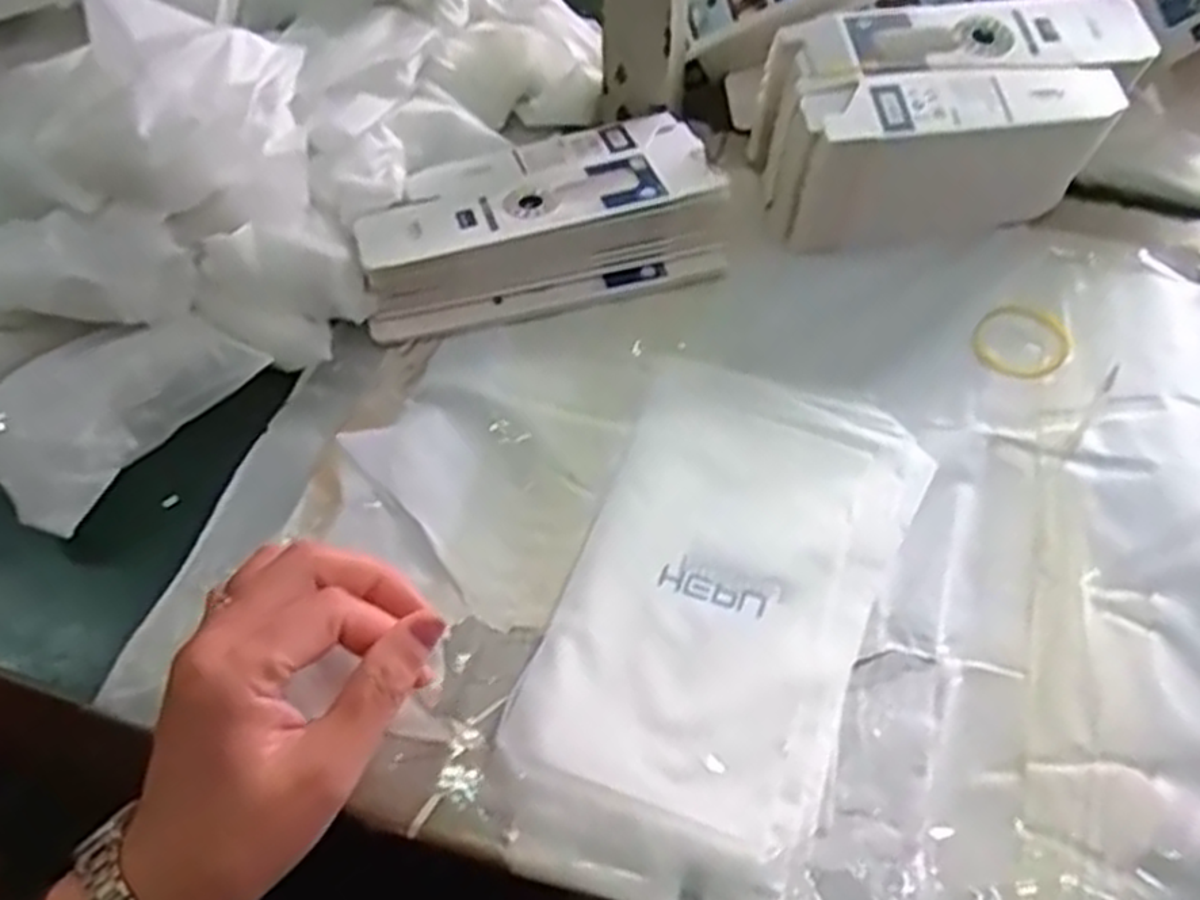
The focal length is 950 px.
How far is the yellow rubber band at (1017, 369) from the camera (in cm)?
49.2
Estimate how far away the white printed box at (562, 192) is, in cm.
52.5
